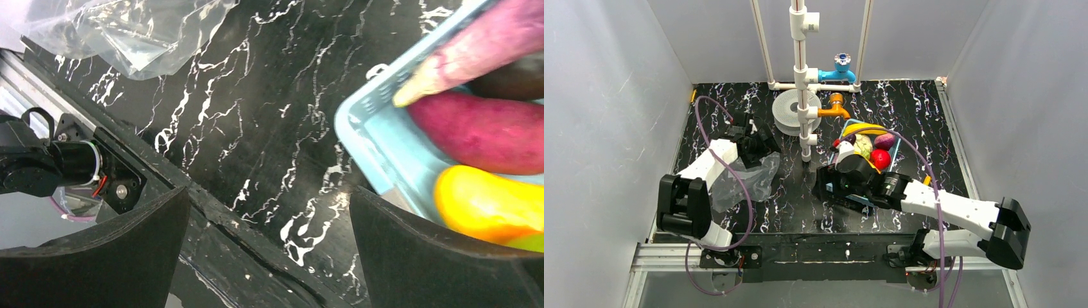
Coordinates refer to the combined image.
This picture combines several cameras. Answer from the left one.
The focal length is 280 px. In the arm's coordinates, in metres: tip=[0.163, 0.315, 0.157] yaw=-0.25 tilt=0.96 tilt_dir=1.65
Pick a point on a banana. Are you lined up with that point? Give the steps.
Banana: pixel (493, 205)
Spot straight below the gripper: (328, 176)
Error right in the image ~ 0.124 m
Error up in the image ~ -0.016 m
Image right, in the arm's axes = (cos(yaw), sin(yaw)) = (cos(-0.25), sin(-0.25)) = (0.969, -0.247)
Image up, in the arm's axes = (-sin(yaw), cos(yaw)) = (0.247, 0.969)
Move = error right * image right + error up * image up = 0.124 * (0.969, -0.247) + (-0.016) * (0.247, 0.969) = (0.116, -0.046) m
Target = tip + move = (0.163, 0.315) + (0.116, -0.046) = (0.279, 0.269) m
Distance to move = sqrt(0.116**2 + (-0.046)**2) = 0.125 m
Lined up (within 0.02 m)? 0.125 >= 0.02, so no
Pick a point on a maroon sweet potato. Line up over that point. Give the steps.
Maroon sweet potato: pixel (487, 128)
Spot straight below the gripper: (328, 176)
Error right in the image ~ 0.121 m
Error up in the image ~ 0.037 m
Image right, in the arm's axes = (cos(yaw), sin(yaw)) = (cos(-0.25), sin(-0.25)) = (0.969, -0.247)
Image up, in the arm's axes = (-sin(yaw), cos(yaw)) = (0.247, 0.969)
Move = error right * image right + error up * image up = 0.121 * (0.969, -0.247) + 0.037 * (0.247, 0.969) = (0.126, 0.006) m
Target = tip + move = (0.163, 0.315) + (0.126, 0.006) = (0.289, 0.321) m
Distance to move = sqrt(0.126**2 + 0.006**2) = 0.126 m
Lined up before moving (within 0.02 m)? 0.126 >= 0.02, so no
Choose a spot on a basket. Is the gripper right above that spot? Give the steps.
Basket: pixel (378, 141)
Spot straight below the gripper: (328, 176)
Error right in the image ~ 0.048 m
Error up in the image ~ 0.033 m
Image right, in the arm's axes = (cos(yaw), sin(yaw)) = (cos(-0.25), sin(-0.25)) = (0.969, -0.247)
Image up, in the arm's axes = (-sin(yaw), cos(yaw)) = (0.247, 0.969)
Move = error right * image right + error up * image up = 0.048 * (0.969, -0.247) + 0.033 * (0.247, 0.969) = (0.055, 0.020) m
Target = tip + move = (0.163, 0.315) + (0.055, 0.020) = (0.218, 0.335) m
Distance to move = sqrt(0.055**2 + 0.020**2) = 0.059 m
Lined up (within 0.02 m)? 0.059 >= 0.02, so no
